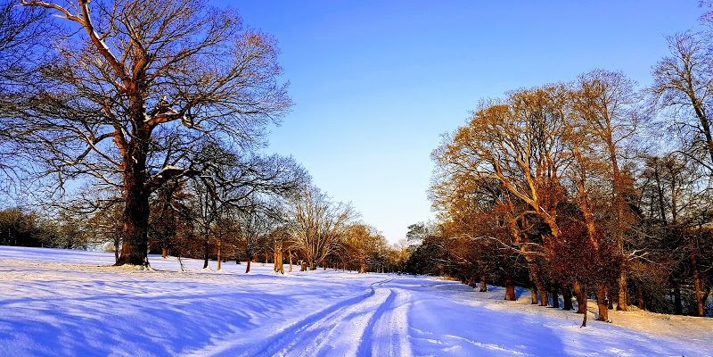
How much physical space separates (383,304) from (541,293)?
1520cm

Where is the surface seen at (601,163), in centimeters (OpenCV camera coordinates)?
(1212, -73, 1967)

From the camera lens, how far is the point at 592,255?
51.5ft

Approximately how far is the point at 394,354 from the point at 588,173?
58.5 ft

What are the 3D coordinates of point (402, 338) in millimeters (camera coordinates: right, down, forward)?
(1033, 3601, 8938)

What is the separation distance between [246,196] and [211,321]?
8956 mm

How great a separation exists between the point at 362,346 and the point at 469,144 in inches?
690

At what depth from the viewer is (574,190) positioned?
23469mm

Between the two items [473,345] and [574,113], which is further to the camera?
[574,113]

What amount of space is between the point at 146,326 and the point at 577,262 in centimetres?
1525

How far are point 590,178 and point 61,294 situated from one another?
74.1 feet

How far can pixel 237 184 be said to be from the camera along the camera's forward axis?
16.8 metres

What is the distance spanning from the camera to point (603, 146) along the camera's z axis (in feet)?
67.9

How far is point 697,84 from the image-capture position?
15.7m

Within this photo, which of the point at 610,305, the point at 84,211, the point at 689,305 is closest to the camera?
the point at 84,211

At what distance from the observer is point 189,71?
577 inches

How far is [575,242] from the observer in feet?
52.4

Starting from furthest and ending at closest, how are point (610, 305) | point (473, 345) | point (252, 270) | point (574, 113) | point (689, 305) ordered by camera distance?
point (252, 270) → point (689, 305) → point (610, 305) → point (574, 113) → point (473, 345)

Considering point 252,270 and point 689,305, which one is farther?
point 252,270

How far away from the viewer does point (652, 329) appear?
54.4 ft

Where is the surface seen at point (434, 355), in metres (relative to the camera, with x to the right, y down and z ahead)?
(1.49, 3.38, 7.59)

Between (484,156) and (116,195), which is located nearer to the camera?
(116,195)

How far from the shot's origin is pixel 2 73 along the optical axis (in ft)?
27.3
